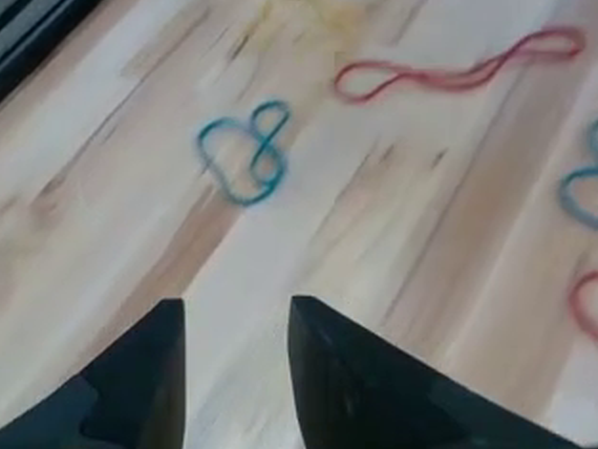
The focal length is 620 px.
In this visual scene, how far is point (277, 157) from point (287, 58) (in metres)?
0.089

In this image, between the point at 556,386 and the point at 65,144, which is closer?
the point at 556,386

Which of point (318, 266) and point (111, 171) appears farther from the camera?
point (111, 171)

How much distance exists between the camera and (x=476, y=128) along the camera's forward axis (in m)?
0.376

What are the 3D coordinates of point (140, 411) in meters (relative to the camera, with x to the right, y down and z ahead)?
(-0.017, 0.020, 0.064)

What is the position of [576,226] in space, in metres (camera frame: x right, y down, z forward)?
(0.134, 0.001, 0.334)

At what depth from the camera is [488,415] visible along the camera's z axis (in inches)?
2.74

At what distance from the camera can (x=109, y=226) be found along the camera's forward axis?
365 mm

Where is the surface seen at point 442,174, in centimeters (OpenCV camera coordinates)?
(7.6, -2.8, 36.0)

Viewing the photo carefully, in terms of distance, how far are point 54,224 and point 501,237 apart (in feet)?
0.841

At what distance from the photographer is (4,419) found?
11.91 inches

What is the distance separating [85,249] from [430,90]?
0.231 metres

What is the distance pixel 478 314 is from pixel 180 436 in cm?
24.3

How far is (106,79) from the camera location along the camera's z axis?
44.1 centimetres

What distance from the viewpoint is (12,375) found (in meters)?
0.316

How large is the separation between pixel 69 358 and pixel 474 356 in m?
0.203

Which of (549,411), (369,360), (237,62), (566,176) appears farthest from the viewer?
(237,62)

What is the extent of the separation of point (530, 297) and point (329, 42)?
0.216 m

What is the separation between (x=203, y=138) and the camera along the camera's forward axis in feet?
1.303

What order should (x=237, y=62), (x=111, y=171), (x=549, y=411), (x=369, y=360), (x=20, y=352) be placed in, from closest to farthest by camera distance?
(x=369, y=360) → (x=549, y=411) → (x=20, y=352) → (x=111, y=171) → (x=237, y=62)

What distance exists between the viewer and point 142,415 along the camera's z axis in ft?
0.206

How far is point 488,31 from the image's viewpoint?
0.419 metres

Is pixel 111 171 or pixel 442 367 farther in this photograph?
pixel 111 171
